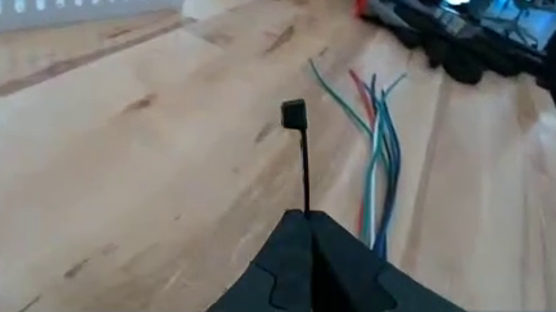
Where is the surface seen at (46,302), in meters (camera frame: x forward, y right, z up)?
(0.144, -0.082, -0.052)

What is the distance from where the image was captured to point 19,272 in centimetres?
14.9

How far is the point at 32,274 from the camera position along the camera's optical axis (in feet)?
0.49

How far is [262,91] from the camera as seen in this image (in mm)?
315

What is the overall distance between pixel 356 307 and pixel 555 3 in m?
0.67

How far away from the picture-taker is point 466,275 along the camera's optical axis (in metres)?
0.23

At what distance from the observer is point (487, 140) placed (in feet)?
1.23

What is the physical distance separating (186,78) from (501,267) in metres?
0.23

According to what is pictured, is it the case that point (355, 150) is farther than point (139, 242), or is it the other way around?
point (355, 150)

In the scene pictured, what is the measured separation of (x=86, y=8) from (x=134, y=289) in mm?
237

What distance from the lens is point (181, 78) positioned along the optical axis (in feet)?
0.96

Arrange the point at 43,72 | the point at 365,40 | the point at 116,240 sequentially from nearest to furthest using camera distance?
the point at 116,240
the point at 43,72
the point at 365,40

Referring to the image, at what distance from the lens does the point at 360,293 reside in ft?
0.21

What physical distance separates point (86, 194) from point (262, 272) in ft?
0.47

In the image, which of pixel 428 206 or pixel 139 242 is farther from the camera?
pixel 428 206

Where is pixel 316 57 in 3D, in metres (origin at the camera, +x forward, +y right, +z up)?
(0.398, 0.036, 0.094)

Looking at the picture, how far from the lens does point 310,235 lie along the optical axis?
0.09m

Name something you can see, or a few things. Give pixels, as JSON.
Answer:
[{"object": "ziptie", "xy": [294, 114]}]
